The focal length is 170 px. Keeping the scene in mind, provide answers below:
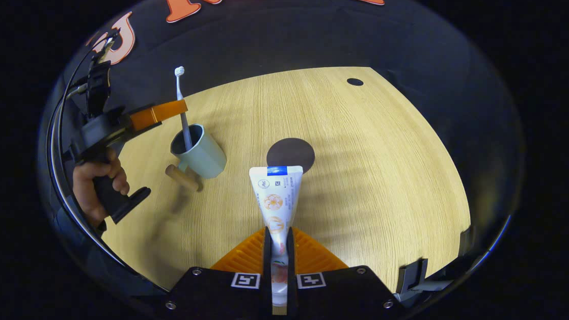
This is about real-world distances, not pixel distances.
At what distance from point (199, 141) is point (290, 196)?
17.9 centimetres

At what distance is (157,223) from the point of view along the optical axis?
9.10 inches

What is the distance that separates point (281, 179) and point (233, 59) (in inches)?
21.90

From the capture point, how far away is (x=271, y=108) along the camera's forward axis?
1.240ft

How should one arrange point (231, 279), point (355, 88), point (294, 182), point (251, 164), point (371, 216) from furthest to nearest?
point (355, 88)
point (251, 164)
point (371, 216)
point (294, 182)
point (231, 279)

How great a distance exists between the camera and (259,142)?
31.5cm

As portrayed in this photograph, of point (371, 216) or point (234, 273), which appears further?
point (371, 216)

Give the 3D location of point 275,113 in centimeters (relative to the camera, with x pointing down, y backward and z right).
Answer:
(-12.1, -36.2, -1.9)

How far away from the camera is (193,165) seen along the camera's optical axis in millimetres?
240

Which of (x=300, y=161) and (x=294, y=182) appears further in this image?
(x=300, y=161)

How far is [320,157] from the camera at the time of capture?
10.89 inches

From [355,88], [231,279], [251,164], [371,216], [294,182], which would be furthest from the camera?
[355,88]

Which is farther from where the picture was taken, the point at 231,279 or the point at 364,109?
the point at 364,109

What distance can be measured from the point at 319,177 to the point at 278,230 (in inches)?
6.02

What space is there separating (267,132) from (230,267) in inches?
11.44

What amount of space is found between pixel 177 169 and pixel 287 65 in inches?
20.71

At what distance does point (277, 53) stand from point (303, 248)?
0.594 meters

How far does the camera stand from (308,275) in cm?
6.3

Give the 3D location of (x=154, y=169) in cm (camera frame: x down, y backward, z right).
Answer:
(2.8, -31.9, -33.0)

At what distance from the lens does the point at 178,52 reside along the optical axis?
1.164ft

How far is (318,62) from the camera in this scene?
0.487 m

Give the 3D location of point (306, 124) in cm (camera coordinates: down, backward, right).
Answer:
(-8.5, -33.1, 4.7)

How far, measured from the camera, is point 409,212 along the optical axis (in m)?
0.194
